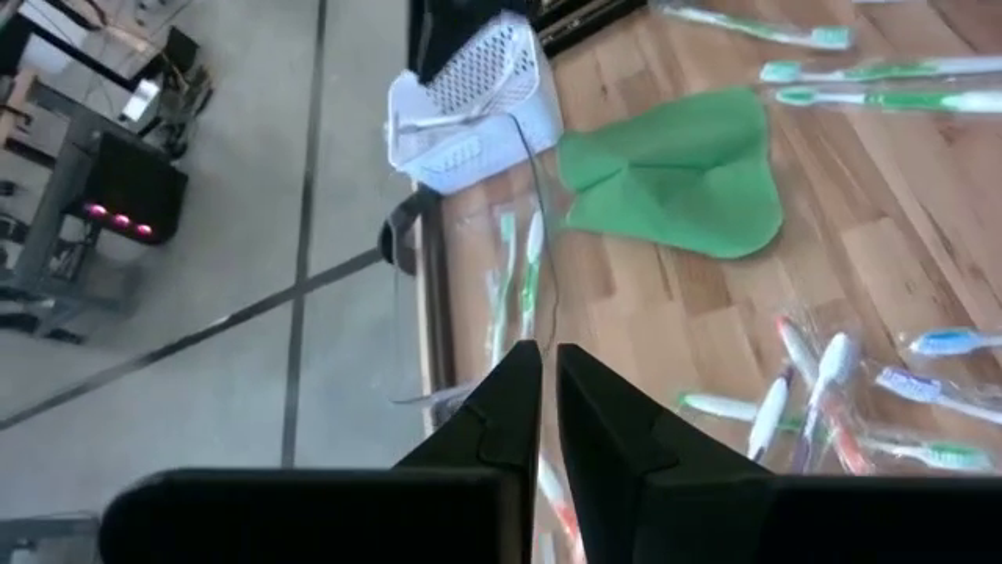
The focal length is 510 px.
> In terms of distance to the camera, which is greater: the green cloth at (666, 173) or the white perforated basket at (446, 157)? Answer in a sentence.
The farther one is the white perforated basket.
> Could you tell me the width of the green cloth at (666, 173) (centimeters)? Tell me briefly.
roughly 17.8 centimeters
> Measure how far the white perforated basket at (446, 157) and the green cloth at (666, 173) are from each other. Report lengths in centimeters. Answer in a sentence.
The distance is about 23.3 centimeters.
